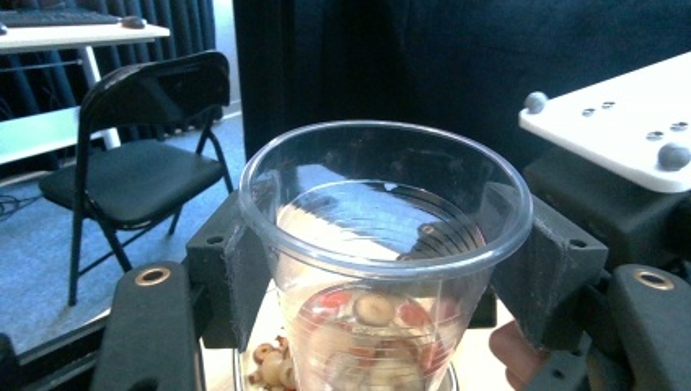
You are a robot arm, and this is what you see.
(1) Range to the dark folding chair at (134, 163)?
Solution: Somewhere near 1033 mm.
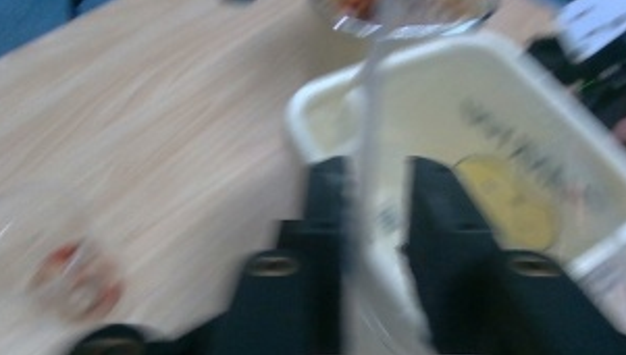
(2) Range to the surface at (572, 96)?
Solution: Somewhere near 373 mm.
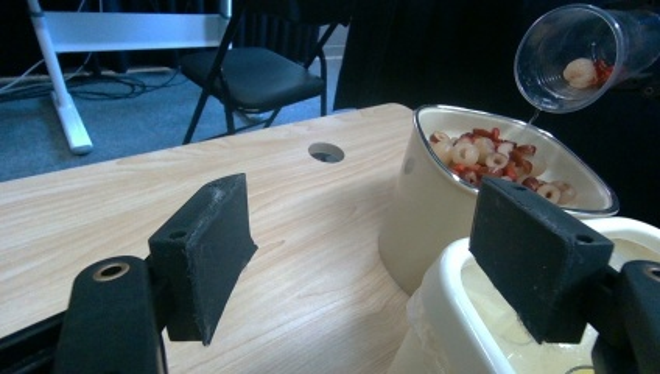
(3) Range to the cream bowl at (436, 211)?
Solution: Somewhere near 248 mm.
